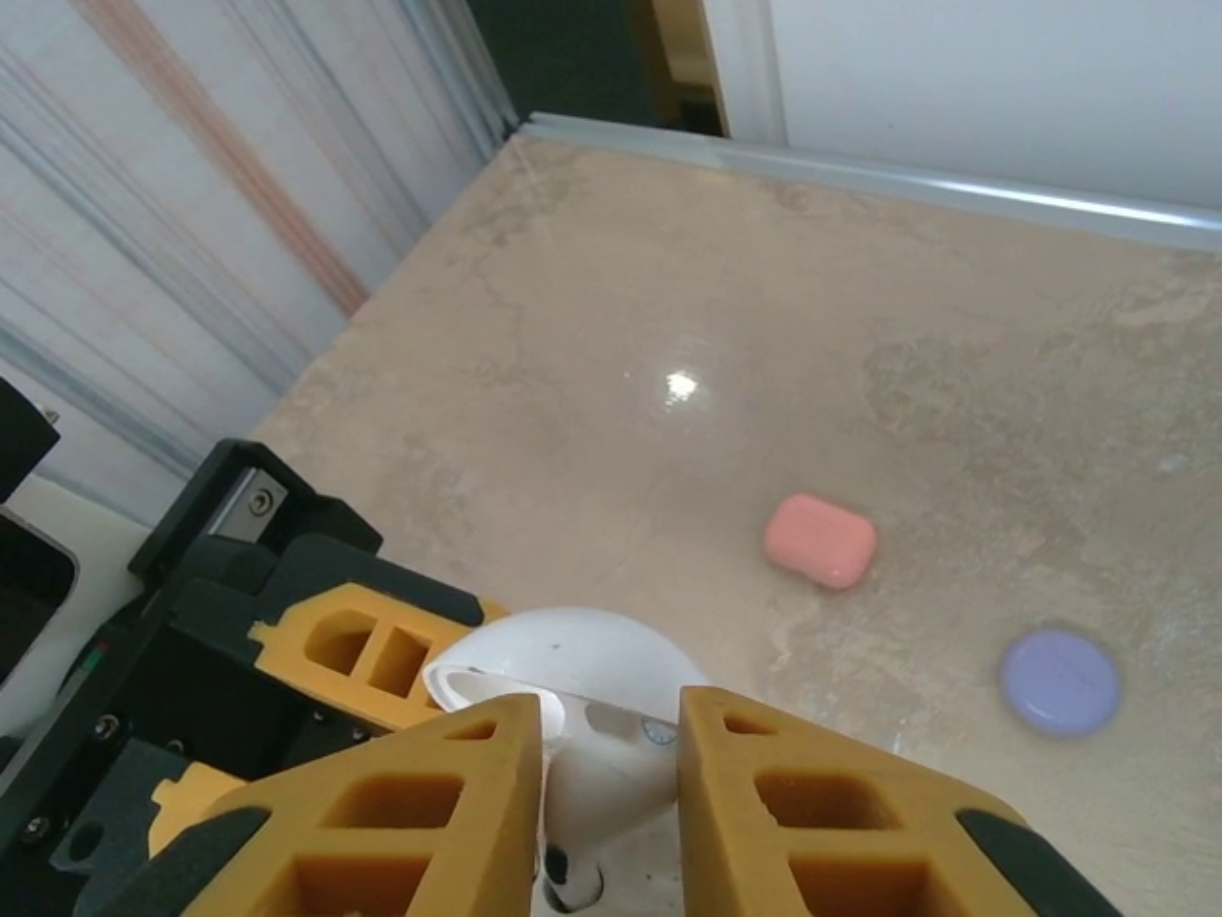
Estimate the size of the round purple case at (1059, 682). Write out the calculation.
Actual size ~ 5.1 cm
Endpoints: (1059, 627), (1059, 736)
Size in the image = 736 - 627 = 109 px
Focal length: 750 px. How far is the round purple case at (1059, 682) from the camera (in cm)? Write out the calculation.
Depth = focal length * actual size / size in the image = 750 * 5.1 / 109 = 35.1 cm
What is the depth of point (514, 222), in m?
0.698
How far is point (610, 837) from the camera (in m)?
0.095
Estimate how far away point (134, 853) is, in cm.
12.2
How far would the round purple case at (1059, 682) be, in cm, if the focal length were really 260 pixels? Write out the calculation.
Depth = focal length * actual size / size in the image = 260 * 5.1 / 109 = 12.2 cm
